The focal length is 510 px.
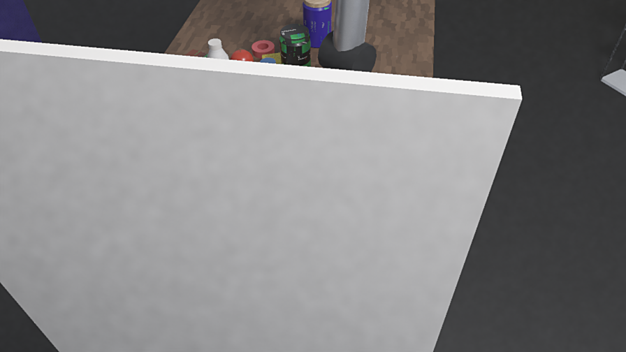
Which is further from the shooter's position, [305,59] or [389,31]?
[389,31]

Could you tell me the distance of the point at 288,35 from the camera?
1204mm

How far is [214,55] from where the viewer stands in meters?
1.19

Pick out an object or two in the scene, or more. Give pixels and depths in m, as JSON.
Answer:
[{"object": "jar", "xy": [295, 45], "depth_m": 1.207}]

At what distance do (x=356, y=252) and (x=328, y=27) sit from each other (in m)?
0.89

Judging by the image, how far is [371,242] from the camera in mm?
635

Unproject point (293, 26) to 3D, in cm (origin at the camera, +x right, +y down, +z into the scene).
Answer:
(-4.7, -36.3, 123.2)

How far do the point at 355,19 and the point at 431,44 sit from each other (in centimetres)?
48.7

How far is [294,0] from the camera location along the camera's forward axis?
1622 millimetres

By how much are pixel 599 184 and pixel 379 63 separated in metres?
1.36

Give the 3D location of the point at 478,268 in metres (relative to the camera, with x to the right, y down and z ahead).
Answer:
(0.615, 0.343, 1.888)

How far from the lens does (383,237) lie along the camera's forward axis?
0.62m

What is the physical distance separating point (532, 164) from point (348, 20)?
1555 mm

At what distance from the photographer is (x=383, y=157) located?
52.7cm

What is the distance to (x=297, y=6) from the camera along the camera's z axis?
62.75 inches

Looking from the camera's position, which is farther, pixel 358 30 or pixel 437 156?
pixel 358 30

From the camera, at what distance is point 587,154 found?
7.531 ft

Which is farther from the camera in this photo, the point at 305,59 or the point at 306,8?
the point at 306,8
